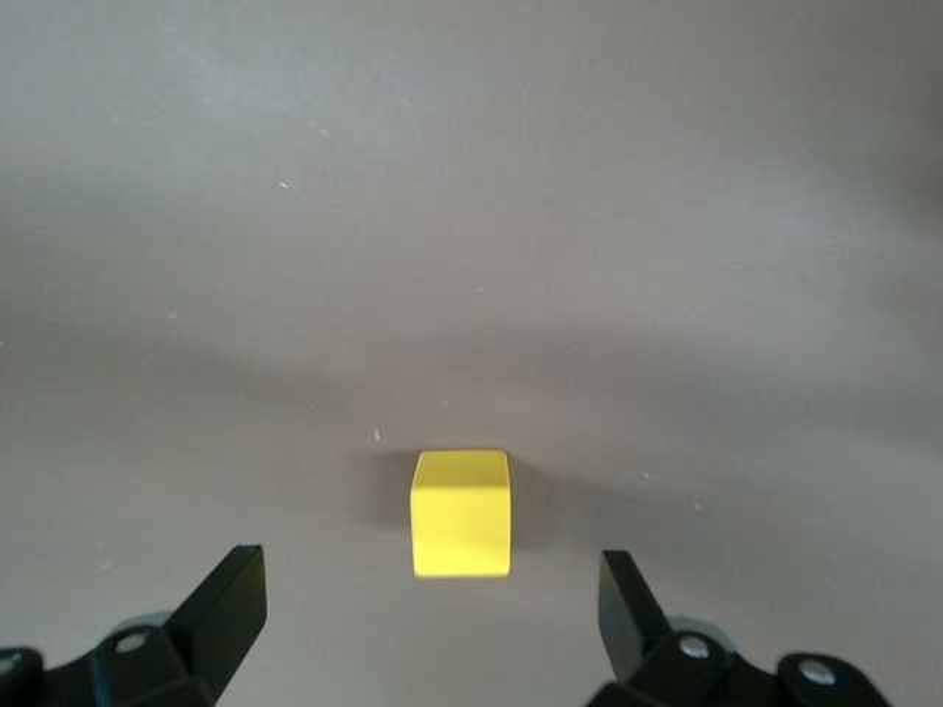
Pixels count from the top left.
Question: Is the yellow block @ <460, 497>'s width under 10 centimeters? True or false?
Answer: True.

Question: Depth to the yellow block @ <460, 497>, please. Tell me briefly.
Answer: From the lens, the yellow block @ <460, 497> is about 10.9 inches away.

